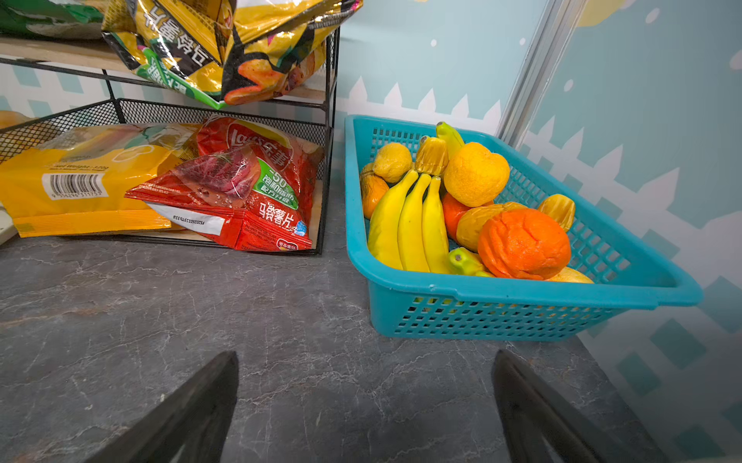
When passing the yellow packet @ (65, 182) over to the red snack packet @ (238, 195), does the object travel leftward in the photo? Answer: no
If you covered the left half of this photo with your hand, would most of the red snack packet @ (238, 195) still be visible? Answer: no
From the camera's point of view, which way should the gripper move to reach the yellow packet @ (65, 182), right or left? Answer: left
